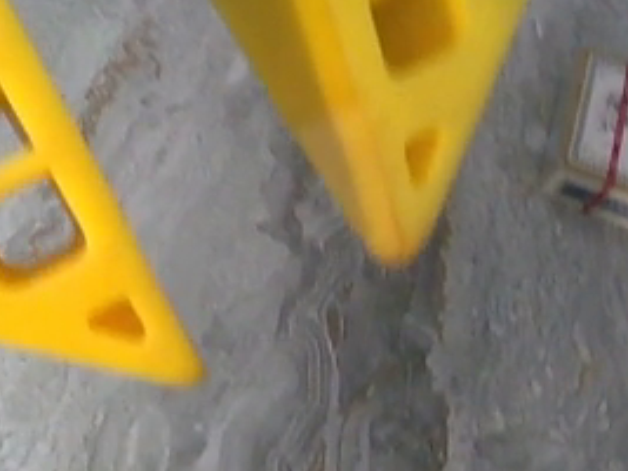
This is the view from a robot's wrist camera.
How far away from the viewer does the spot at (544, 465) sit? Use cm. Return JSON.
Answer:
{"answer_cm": 30}
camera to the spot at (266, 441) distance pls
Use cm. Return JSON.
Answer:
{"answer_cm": 28}
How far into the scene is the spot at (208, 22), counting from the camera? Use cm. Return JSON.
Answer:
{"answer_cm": 35}
